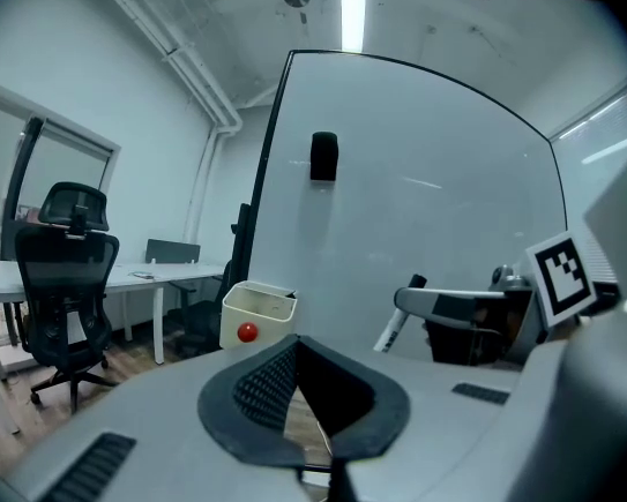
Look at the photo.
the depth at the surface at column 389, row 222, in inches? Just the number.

13.8

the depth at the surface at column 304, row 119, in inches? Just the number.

14.4

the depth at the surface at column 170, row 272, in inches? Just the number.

47.1

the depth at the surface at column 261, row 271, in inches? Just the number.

14.0

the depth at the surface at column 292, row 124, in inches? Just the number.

14.4

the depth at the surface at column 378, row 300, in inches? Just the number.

13.6

